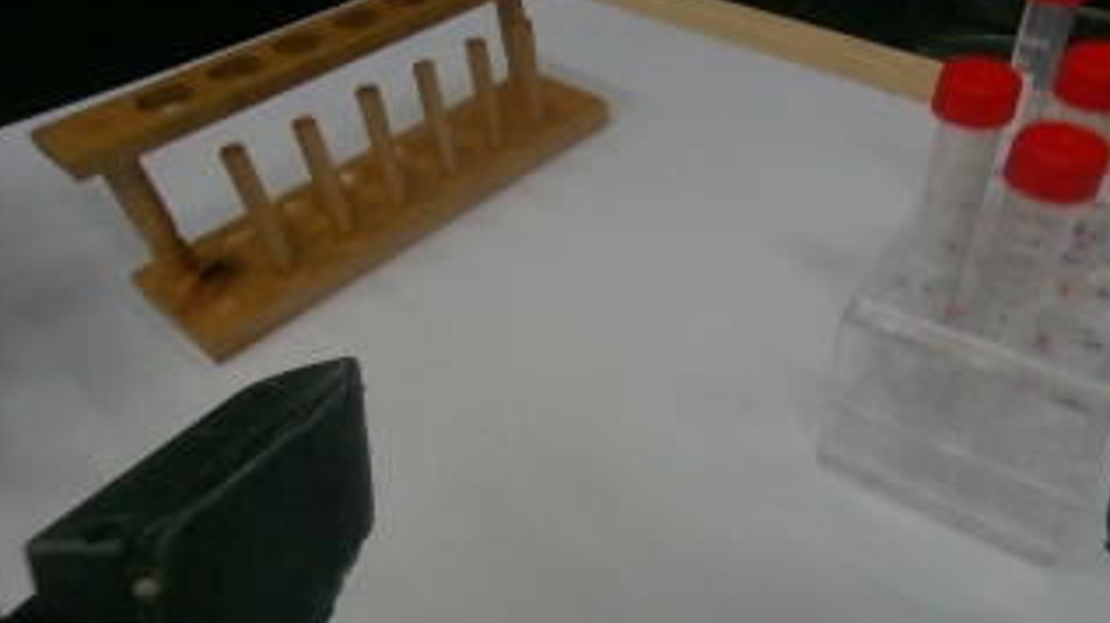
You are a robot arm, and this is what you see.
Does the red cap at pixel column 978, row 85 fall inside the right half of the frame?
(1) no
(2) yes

2

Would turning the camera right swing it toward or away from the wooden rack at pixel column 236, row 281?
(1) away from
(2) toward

1

